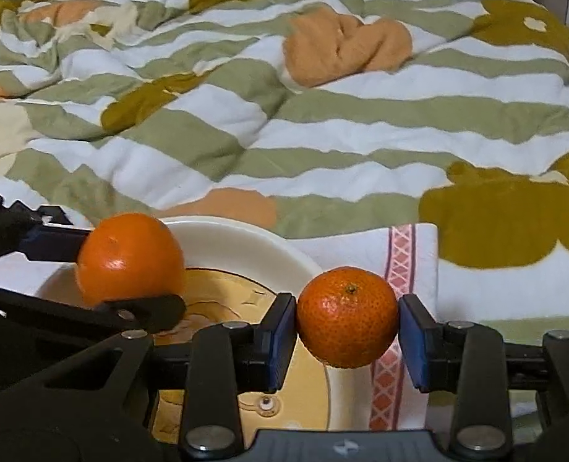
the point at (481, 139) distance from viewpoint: 57.1 cm
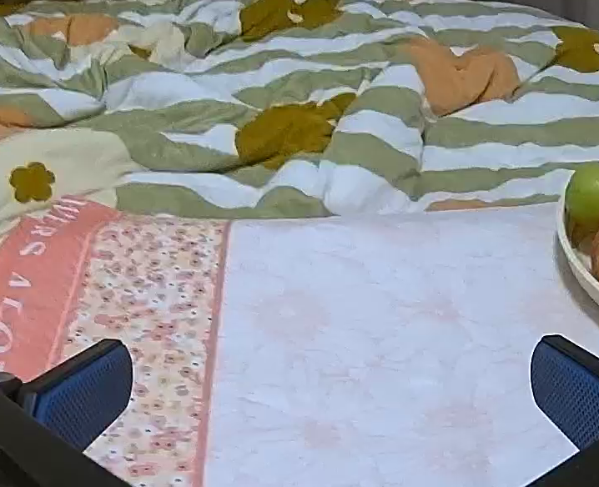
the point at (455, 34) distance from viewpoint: 120.4 cm
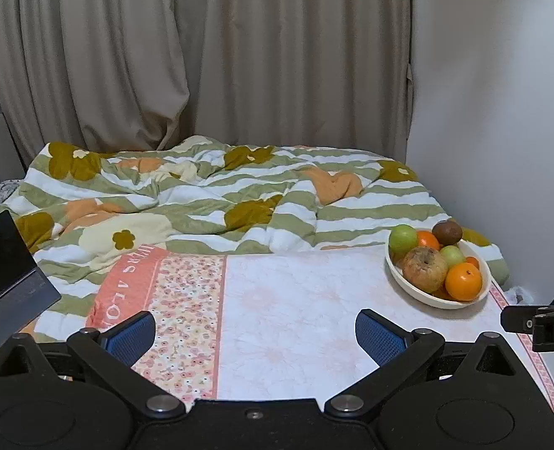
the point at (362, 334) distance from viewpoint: 13.4 cm
